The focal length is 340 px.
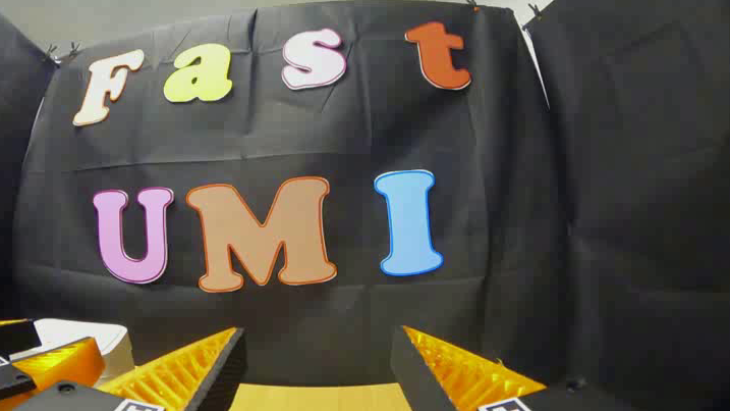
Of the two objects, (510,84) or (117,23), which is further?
(117,23)

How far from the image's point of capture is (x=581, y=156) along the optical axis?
0.775m

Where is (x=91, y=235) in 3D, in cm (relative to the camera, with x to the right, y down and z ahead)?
(-83.0, 10.2, 77.3)

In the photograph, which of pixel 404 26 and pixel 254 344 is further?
pixel 404 26

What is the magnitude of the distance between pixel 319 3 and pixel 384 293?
1.024m

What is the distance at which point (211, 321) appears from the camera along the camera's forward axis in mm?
765

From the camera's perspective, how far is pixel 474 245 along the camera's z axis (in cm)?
81.0

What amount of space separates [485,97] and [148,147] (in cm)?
98.0

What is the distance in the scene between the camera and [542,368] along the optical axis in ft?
2.565

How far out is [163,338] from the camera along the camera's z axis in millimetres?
747

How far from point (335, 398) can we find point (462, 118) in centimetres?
89.1

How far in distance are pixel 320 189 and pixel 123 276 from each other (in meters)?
0.640

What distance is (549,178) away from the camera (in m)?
0.825

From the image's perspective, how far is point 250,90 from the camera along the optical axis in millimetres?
865

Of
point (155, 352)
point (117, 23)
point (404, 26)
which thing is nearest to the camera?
point (155, 352)

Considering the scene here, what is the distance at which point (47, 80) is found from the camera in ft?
2.742

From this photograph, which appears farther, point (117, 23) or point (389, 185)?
point (117, 23)

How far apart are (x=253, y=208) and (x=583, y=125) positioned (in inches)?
36.35

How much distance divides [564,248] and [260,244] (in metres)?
0.814

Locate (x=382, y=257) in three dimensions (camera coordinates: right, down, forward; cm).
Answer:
(4.5, 14.0, 80.2)

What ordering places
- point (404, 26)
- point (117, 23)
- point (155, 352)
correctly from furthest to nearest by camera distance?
point (117, 23), point (404, 26), point (155, 352)

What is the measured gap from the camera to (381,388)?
78.0cm

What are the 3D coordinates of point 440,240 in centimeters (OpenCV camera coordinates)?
(18.8, 9.4, 81.1)
